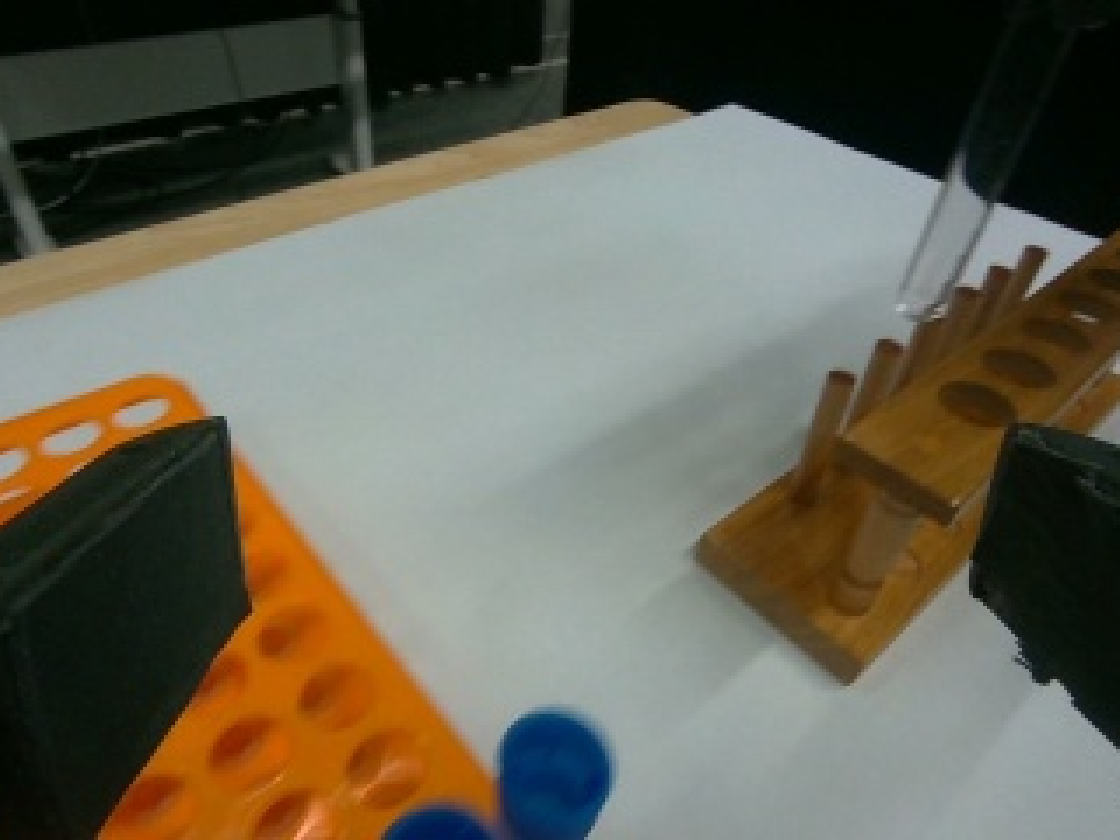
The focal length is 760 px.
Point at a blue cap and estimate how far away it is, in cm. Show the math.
Location: (554, 754)
Edges: (502, 775), (610, 775)
Size in the image = 610 - 502 = 108 px
True size ≈ 1.5 cm
Distance = focal length × true size / size in the image = 760 × 1.5 / 108 = 10.6 cm
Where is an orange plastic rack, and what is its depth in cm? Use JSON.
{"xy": [309, 743], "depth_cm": 17.5}
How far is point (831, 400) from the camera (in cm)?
25.8
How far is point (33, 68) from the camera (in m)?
1.43
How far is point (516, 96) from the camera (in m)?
2.57
